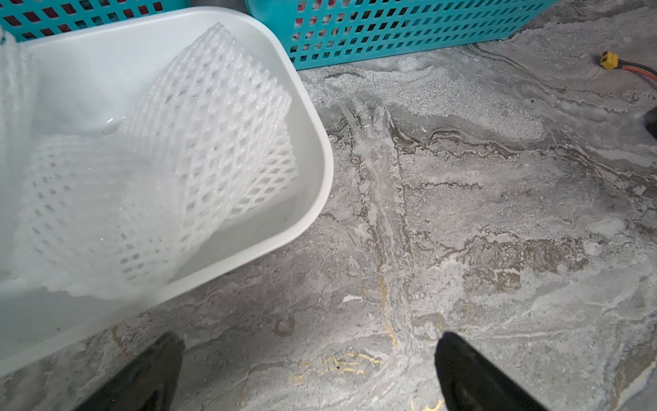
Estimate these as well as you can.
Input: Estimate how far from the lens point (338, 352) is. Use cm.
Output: 18.3 centimetres
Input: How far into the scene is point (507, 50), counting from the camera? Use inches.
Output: 12.2 inches
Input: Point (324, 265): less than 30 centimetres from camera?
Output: yes
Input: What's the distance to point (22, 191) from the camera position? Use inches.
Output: 4.9 inches
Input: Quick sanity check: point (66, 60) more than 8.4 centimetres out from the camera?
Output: yes
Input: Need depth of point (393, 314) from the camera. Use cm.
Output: 19.7 centimetres
